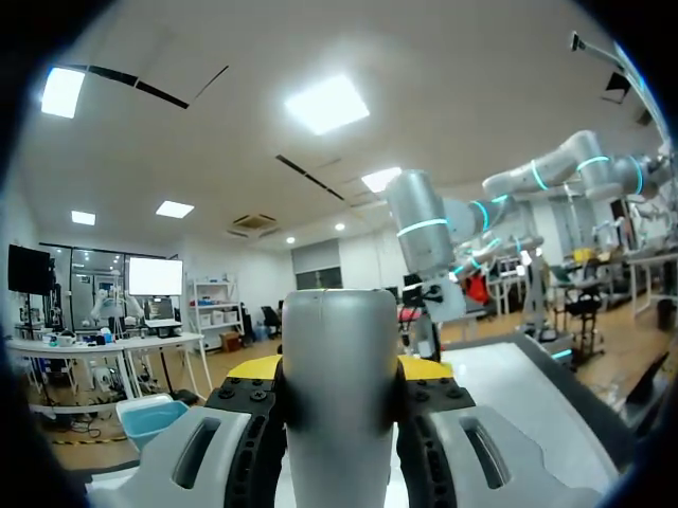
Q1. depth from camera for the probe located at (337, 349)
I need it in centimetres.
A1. 7.3 centimetres

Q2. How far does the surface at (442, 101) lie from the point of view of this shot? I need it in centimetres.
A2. 165.1 centimetres

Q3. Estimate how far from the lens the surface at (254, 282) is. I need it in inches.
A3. 209.6 inches

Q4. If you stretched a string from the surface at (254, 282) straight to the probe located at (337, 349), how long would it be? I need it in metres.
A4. 5.730 metres

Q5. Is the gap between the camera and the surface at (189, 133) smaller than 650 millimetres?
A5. no

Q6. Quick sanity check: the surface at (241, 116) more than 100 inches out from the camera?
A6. no

